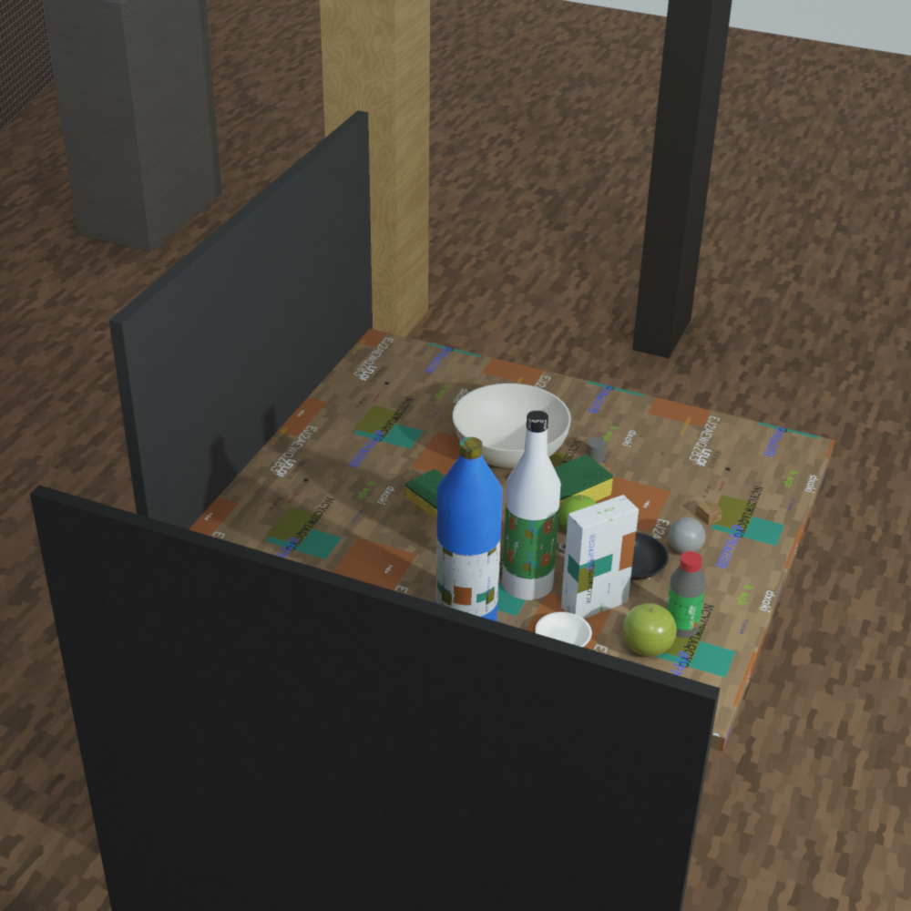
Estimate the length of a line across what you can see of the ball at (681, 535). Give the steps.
Actual size ≈ 5.4 cm
Opposite edges: (668, 535), (704, 535)
Size in pixels = 704 − 668 = 36 px
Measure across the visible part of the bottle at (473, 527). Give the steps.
Actual size ≈ 8.5 cm
Opposite edges: (437, 526), (500, 529)
Size in pixels = √((500 − 437)² + (529 − 526)²) = 63 px
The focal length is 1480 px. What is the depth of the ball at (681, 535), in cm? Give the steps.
Depth = focal length × actual size / size in pixels = 1480 × 5.4 / 36 = 222.0 cm
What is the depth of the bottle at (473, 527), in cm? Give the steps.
Depth = focal length × actual size / size in pixels = 1480 × 8.5 / 63 = 199.7 cm
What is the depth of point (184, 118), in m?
4.67
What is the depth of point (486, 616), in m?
2.08
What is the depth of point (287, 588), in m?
1.80
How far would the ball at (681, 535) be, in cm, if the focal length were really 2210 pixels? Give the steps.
Depth = focal length × actual size / size in pixels = 2210 × 5.4 / 36 = 331.5 cm
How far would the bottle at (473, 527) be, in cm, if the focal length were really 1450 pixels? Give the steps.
Depth = focal length × actual size / size in pixels = 1450 × 8.5 / 63 = 195.6 cm
